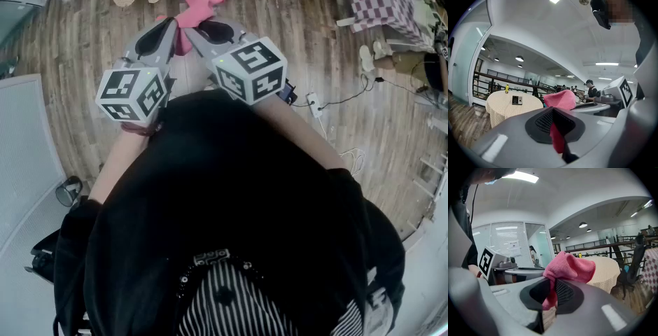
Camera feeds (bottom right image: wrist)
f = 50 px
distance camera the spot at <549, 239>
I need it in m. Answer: 2.58
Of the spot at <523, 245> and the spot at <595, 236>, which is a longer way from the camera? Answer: spot at <595, 236>
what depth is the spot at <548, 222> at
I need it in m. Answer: 2.62
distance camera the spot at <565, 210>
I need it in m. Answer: 1.78
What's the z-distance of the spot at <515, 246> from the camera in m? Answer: 1.47
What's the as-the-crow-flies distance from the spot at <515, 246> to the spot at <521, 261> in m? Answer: 0.56
